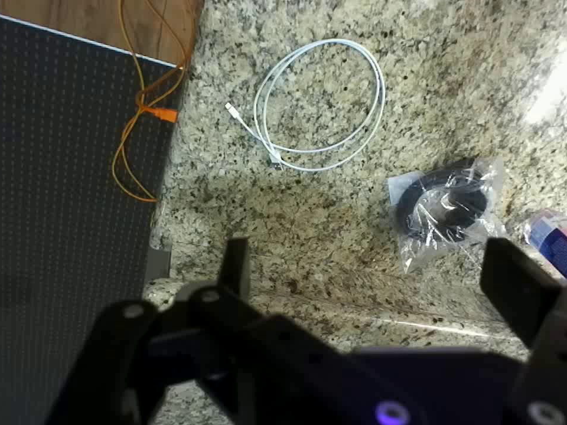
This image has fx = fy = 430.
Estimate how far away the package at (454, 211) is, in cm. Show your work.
Physical size ≈ 14.4 cm
Edge pixels: (394, 225), (495, 202)
Size in pixels = √((495 - 394)² + (225 - 202)²) = 104 px
Distance = focal length × physical size / size in pixels = 430 × 14.4 / 104 = 59.5 cm
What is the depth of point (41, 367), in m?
1.89
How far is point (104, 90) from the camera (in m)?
1.28
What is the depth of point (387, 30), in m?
0.49
